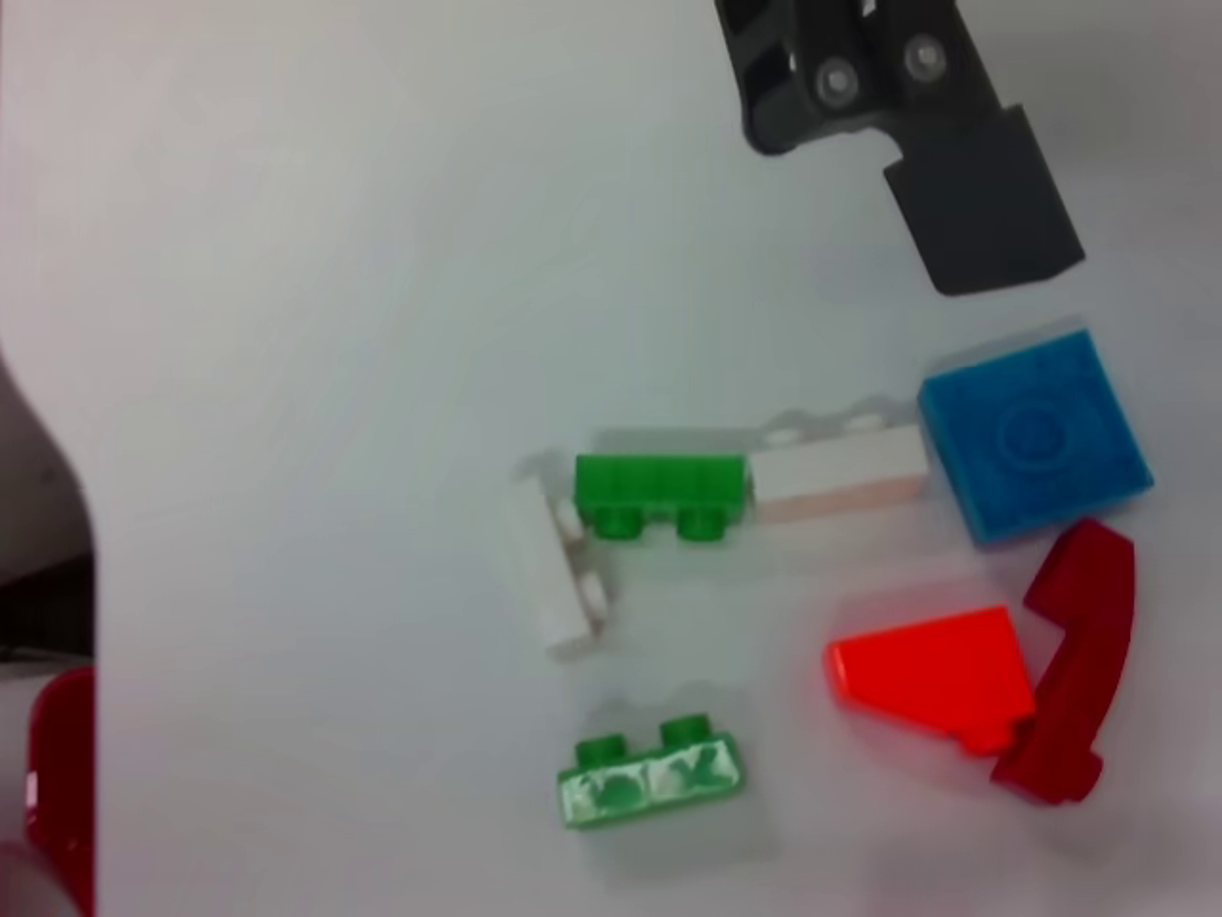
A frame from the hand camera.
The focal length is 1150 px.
If I stand where the camera is, which way do I move my hand to go from the green block at (613, 788) to the blue square block at (1033, 438), right or left?

right

Which way could the blue square block at (1033, 438) slide in the image and risk hitting the green block at (613, 788), right or left?

left

Scanning upward from the bottom edge of the image, which of the blue square block at (1033, 438) or the green block at (613, 788) do you hit last?

the blue square block

